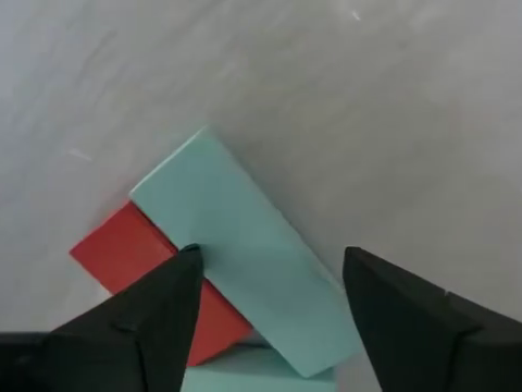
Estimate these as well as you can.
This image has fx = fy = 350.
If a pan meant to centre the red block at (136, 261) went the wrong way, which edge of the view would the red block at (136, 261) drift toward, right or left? left
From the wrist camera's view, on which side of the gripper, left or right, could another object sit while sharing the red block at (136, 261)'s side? left
